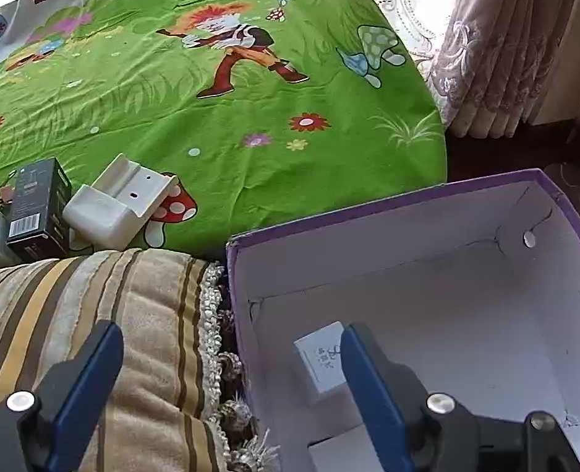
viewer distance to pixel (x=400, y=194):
278 millimeters
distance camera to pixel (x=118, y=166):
297 millimeters
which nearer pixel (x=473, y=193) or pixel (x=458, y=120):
pixel (x=473, y=193)
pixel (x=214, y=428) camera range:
149 millimeters
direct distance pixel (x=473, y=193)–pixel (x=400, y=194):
77 millimeters
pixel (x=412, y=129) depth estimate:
330 millimeters
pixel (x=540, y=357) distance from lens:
314 millimeters
